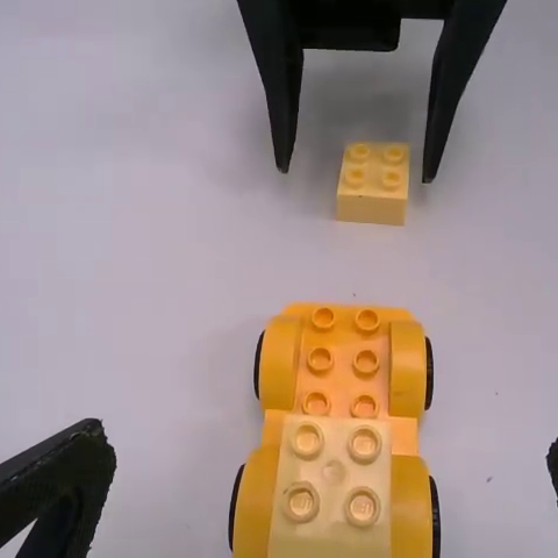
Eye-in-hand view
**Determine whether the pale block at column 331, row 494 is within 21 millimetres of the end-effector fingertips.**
No.

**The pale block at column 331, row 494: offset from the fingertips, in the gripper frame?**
Right 1 millimetre, down 31 millimetres, forward 14 millimetres.

